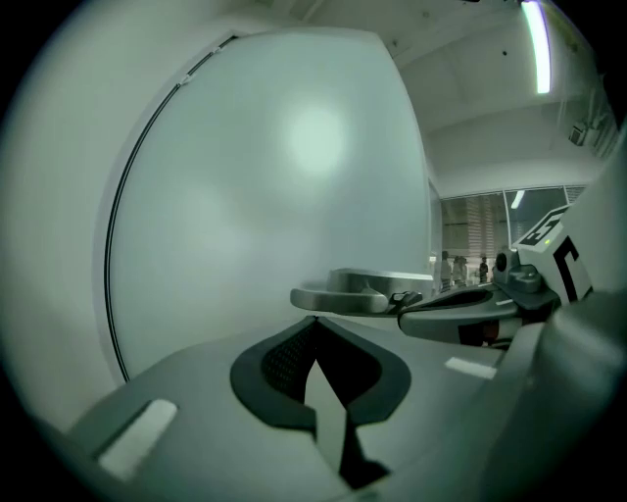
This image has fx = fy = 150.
Q: How much distance separates the camera from the handle at column 353, row 287? Use m.
A: That's 0.199 metres.
Q: How far back from the lens is the spot at pixel column 213, row 269? Use m.
A: Depth: 0.458 metres.
Q: Which is further into the scene, the spot at pixel column 234, row 209 or the spot at pixel column 412, row 144?
A: The spot at pixel column 412, row 144 is further away.
Q: What depth would a depth sensor at the camera report for the spot at pixel column 247, row 280? Use m.
A: Around 0.526 metres.
